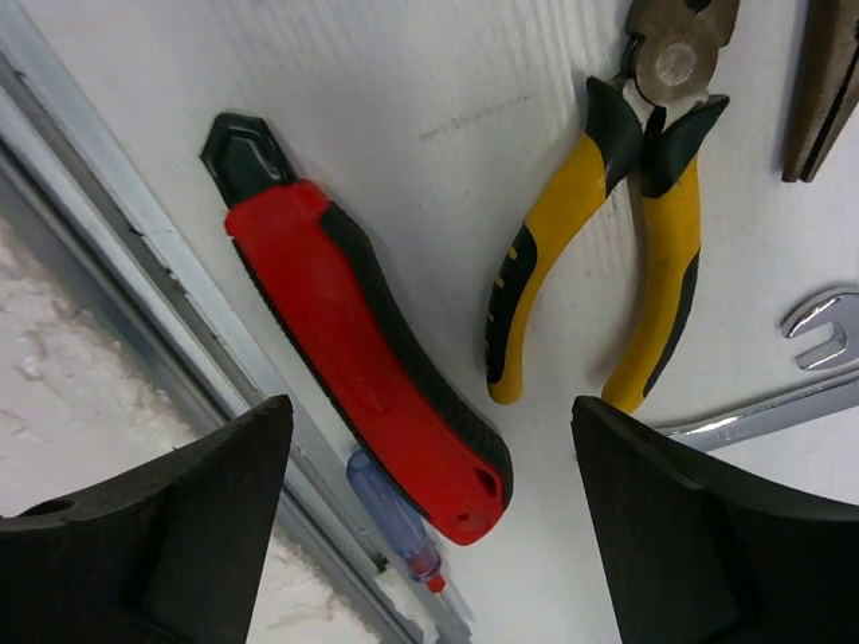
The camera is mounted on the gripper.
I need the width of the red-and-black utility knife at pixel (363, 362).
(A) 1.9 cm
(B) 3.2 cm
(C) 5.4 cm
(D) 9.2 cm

B

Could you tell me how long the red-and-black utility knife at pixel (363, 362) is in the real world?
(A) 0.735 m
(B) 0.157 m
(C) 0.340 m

B

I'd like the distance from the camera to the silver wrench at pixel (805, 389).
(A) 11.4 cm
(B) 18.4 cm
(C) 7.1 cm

B

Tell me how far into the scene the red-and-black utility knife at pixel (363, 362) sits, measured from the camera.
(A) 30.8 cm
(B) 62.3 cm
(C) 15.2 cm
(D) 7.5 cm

C

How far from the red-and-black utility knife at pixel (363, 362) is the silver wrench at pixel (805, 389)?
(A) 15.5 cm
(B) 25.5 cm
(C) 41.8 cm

A

